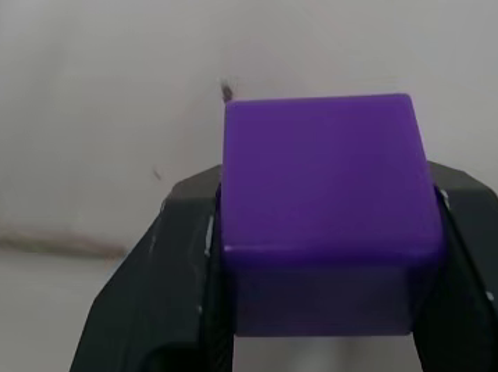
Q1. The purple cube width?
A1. Approximately 28 mm.

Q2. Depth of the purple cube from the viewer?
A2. Approximately 74 mm.

